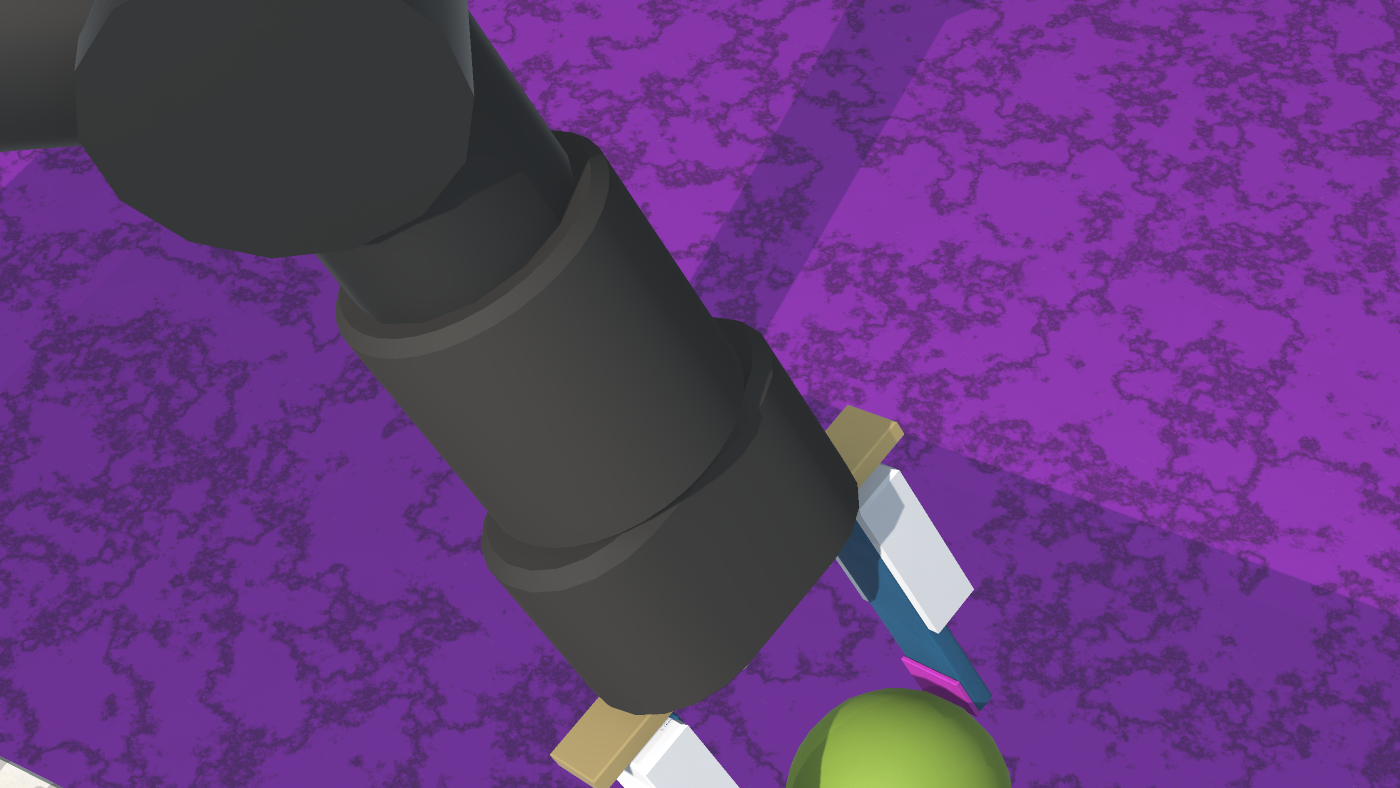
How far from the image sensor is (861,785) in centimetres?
56.1

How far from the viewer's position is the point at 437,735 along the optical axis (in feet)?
5.542

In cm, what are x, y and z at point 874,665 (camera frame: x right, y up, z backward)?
(14.7, -22.9, -172.0)

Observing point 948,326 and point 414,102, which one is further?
point 948,326

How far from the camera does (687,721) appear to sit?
1.690m

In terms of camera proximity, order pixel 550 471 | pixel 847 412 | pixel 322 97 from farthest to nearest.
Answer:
pixel 847 412, pixel 550 471, pixel 322 97

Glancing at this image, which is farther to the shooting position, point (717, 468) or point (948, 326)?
point (948, 326)

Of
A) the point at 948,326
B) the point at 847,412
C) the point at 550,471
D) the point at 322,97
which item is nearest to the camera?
the point at 322,97

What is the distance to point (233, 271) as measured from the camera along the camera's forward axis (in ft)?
6.725

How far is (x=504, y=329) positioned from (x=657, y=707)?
12.2cm

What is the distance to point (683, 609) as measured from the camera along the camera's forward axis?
0.485 meters

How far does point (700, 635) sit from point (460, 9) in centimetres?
17.0

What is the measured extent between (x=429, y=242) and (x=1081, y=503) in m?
1.467

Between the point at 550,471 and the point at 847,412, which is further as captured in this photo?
the point at 847,412

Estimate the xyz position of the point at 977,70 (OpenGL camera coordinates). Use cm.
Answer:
(30.2, 35.2, -221.5)

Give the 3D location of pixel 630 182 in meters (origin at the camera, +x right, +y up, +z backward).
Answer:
(-0.072, 0.220, -2.116)

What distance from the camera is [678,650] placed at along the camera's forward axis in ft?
1.609

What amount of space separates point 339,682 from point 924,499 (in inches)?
21.27

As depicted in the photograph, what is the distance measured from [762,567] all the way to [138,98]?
0.195 meters

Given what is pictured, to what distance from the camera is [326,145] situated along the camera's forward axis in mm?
392

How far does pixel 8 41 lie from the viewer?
0.375 metres

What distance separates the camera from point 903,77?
7.254 feet

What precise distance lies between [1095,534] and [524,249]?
143.4 centimetres
